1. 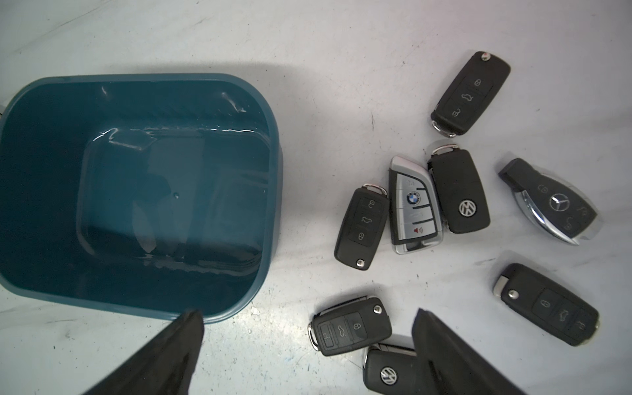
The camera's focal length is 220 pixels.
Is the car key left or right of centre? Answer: right
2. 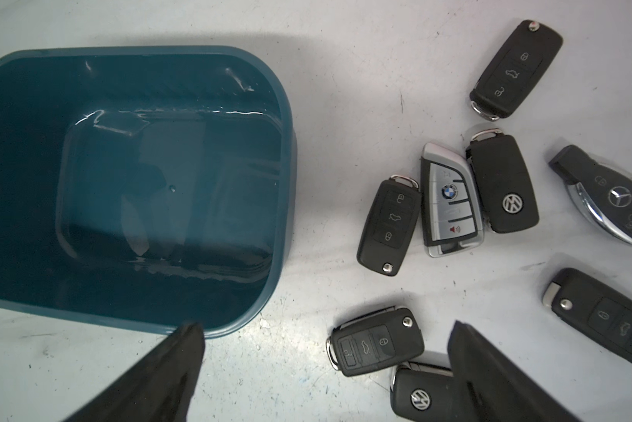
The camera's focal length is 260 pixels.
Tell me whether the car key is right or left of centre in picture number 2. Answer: right
